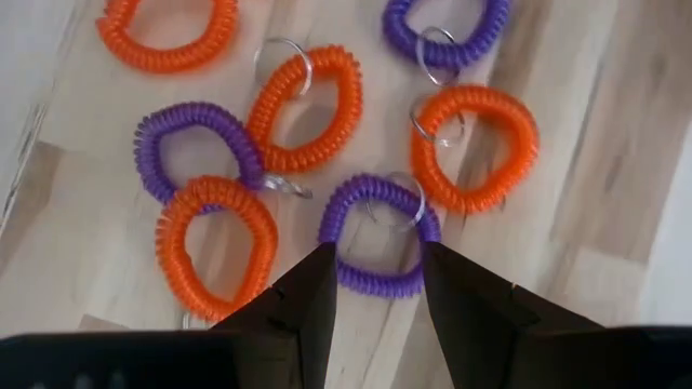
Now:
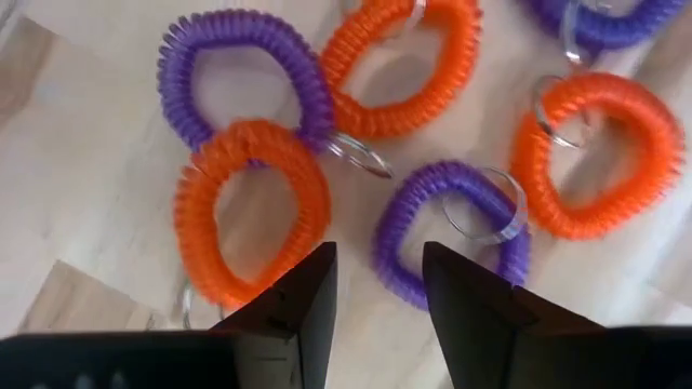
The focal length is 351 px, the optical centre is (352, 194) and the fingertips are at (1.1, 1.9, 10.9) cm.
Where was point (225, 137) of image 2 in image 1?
[183, 193]
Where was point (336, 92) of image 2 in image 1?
[264, 144]
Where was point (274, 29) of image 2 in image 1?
[207, 112]
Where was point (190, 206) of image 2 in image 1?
[167, 247]
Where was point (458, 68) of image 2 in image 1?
[351, 106]
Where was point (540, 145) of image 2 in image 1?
[427, 147]
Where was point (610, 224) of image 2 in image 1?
[500, 196]
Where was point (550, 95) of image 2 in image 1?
[424, 110]
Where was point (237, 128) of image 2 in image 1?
[191, 184]
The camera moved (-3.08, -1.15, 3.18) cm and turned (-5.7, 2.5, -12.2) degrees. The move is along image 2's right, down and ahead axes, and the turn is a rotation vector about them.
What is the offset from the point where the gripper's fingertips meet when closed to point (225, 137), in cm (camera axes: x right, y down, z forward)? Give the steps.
In image 1: (183, 193)
Lens distortion: small
With the camera's turn undone = (183, 193) rotated by (5.7, -2.5, 12.2) degrees = (170, 119)
Disparity in x = 170 − 225 = -55 px
Pixels from centre = 170 − 352 = -182 px
Depth = (focal length × move right − pixels from centre × move ahead) / disparity = (351 × (-3.08) − (-182) × 3.18) / (-55) = (-1081.08 − (-578.76)) / (-55) = -502.32 / (-55) = 9.1 cm
Right of the camera = (x − centre x) × depth / focal length = (225 − 352) × 9.1 / 351 = -3.3 cm
Down from the camera = (y − centre y) × depth / focal length = (137 − 194) × 9.1 / 351 = -1.5 cm
Offset = (right, down, depth) − fingertips = (-3.3, -1.5, 9.1) − (1.1, 1.9, 10.9) = (-4.4, -3.4, -1.8) cm
Between the fingers? no
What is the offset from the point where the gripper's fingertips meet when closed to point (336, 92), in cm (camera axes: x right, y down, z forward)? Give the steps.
In image 1: (264, 144)
Lens distortion: small
With the camera's turn undone = (264, 144) rotated by (5.7, -2.5, 12.2) degrees = (262, 87)
Disparity in x = 262 − 336 = -74 px
Pixels from centre = 262 − 352 = -90 px
Depth = (focal length × move right − pixels from centre × move ahead) / disparity = (351 × (-3.08) − (-90) × 3.18) / (-74) = (-1081.08 − (-286.2)) / (-74) = -794.88 / (-74) = 10.7 cm
Right of the camera = (x − centre x) × depth / focal length = (336 − 352) × 10.7 / 351 = -0.5 cm
Down from the camera = (y − centre y) × depth / focal length = (92 − 194) × 10.7 / 351 = -3.1 cm
Offset = (right, down, depth) − fingertips = (-0.5, -3.1, 10.7) − (1.1, 1.9, 10.9) = (-1.6, -5.0, -0.2) cm
Between the fingers? no
